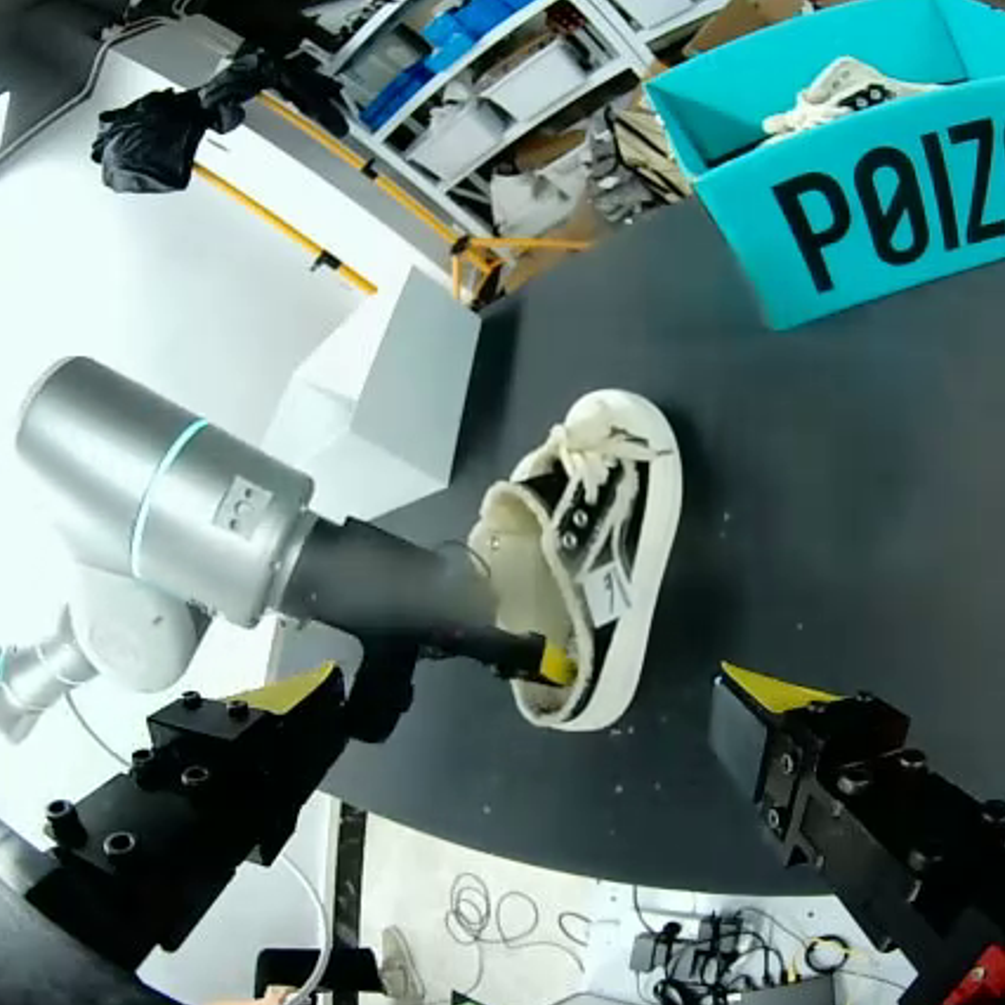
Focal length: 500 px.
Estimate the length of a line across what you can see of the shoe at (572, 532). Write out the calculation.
Real size ≈ 23.8 cm
Edge pixels: (526, 715), (608, 390)
Apparent size = √((608 - 526)² + (715 - 390)²) = 335 px
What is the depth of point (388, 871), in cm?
129.4
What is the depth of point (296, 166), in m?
1.655
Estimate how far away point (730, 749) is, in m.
0.087
